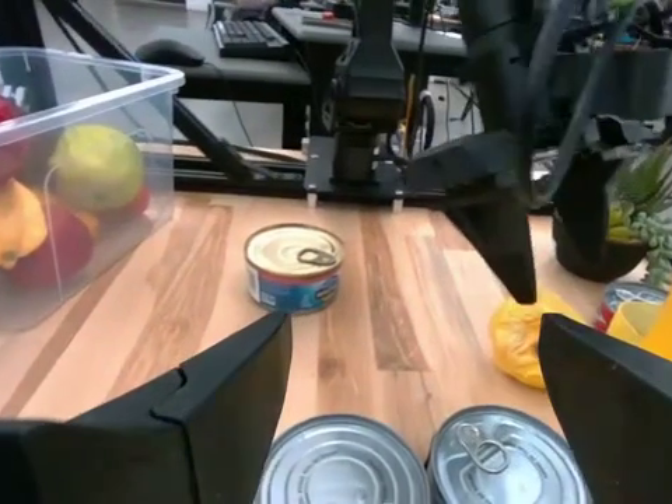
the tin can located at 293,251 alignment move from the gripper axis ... left 7.9 centimeters, down 7.9 centimeters
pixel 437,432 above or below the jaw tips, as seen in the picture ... below
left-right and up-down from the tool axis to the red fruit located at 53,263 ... left 25.0 centimeters, down 7.0 centimeters
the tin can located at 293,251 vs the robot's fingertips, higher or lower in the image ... higher
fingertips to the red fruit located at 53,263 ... 33.9 centimeters
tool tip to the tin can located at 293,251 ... 29.3 centimeters
